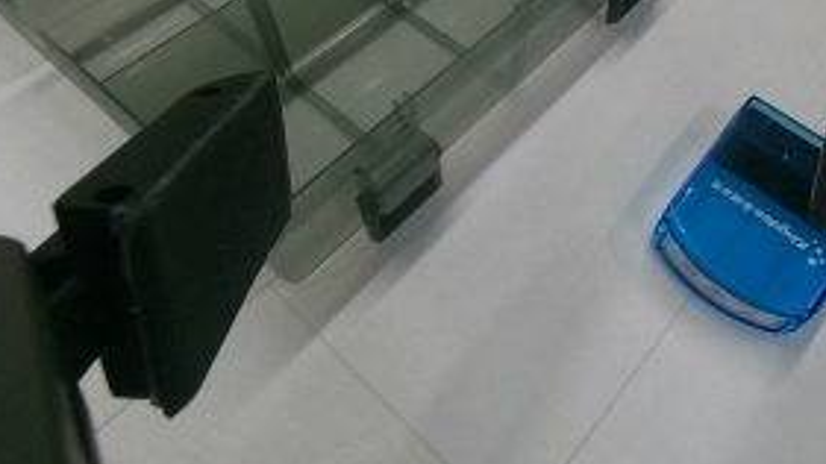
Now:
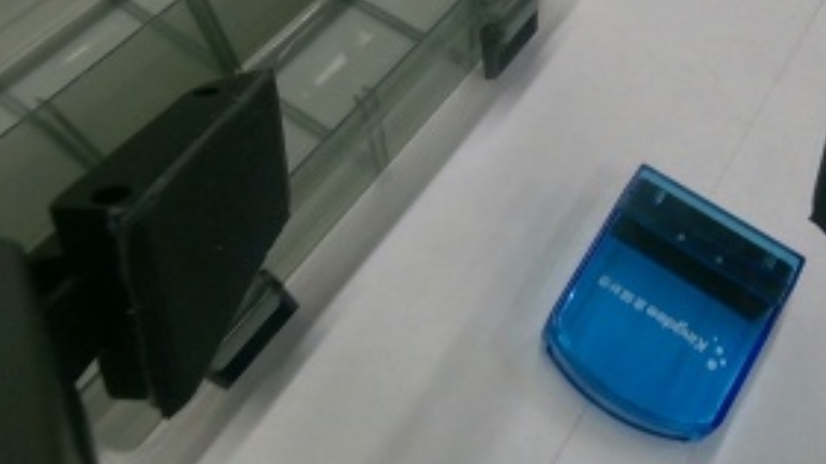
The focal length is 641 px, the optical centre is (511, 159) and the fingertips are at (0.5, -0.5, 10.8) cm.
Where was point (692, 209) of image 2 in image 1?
[795, 136]
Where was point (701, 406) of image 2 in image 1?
[798, 298]
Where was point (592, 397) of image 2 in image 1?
[696, 289]
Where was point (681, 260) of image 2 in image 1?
[785, 175]
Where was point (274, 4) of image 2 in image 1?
out of view
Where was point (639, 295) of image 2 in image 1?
[747, 198]
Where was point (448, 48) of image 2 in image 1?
out of view
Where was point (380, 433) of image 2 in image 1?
[507, 297]
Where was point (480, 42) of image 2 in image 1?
out of view
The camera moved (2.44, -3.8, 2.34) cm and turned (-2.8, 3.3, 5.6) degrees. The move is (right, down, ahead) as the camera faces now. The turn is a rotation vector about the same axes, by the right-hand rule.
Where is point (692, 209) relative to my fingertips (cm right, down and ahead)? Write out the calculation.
Same point in image 1: (795, 136)
Lens distortion: small
Without the rotation = (795, 136) rotated by (2.8, -3.3, -5.6) degrees = (748, 80)
Shift in y = 80 - 209 = -129 px
Pixels from centre = 80 - 159 = -79 px
Depth = (focal length * move down - pixels from centre * move ahead) / shift = (641 * (-3.8) - (-79) * 2.34) / (-129) = (-2435.8 - (-184.86)) / (-129) = -2250.94 / (-129) = 17.4 cm
Right of the camera = (x - centre x) * depth / focal length = (692 - 511) * 17.4 / 641 = 4.9 cm
Down from the camera = (y - centre y) * depth / focal length = (209 - 159) * 17.4 / 641 = 1.4 cm
From the fingertips = (right, down, depth) - fingertips = (4.9, 1.4, 17.4) - (0.5, -0.5, 10.8) = (4.4, 1.9, 6.6) cm
Would closing now pinch that exact spot? no
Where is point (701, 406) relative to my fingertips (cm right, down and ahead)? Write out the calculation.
Same point in image 1: (798, 298)
Lens distortion: small
Without the rotation = (798, 298) rotated by (2.8, -3.3, -5.6) degrees = (763, 237)
Shift in y = 237 - 406 = -169 px
Pixels from centre = 237 - 159 = 78 px
Depth = (focal length * move down - pixels from centre * move ahead) / shift = (641 * (-3.8) - 78 * 2.34) / (-169) = (-2435.8 - 182.52) / (-169) = -2618.32 / (-169) = 15.5 cm
Right of the camera = (x - centre x) * depth / focal length = (701 - 511) * 15.5 / 641 = 4.6 cm
Down from the camera = (y - centre y) * depth / focal length = (406 - 159) * 15.5 / 641 = 6.0 cm
From the fingertips = (right, down, depth) - fingertips = (4.6, 6.0, 15.5) - (0.5, -0.5, 10.8) = (4.1, 6.5, 4.7) cm
Would closing now pinch that exact spot? no
